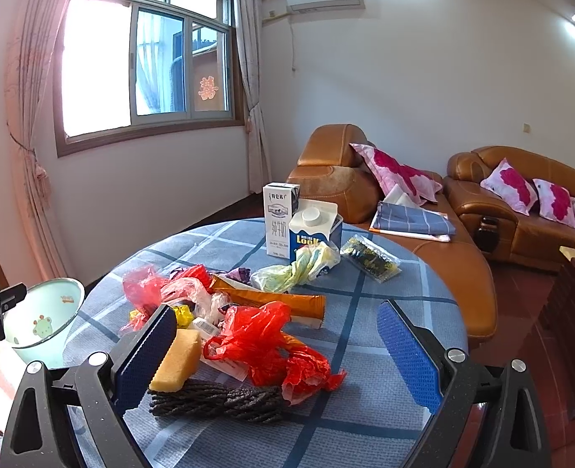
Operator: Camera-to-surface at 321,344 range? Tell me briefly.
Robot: I'd estimate 0.28 meters.
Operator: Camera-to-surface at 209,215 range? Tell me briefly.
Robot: I'd estimate 2.21 meters.
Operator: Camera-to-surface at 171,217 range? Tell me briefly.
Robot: I'd estimate 1.78 meters.
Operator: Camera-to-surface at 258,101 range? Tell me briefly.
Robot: I'd estimate 2.42 meters.
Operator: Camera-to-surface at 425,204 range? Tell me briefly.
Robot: I'd estimate 1.53 meters.
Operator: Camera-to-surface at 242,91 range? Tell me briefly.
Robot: I'd estimate 2.29 meters.
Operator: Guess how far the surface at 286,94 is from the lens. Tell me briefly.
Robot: Roughly 2.49 meters from the viewpoint.
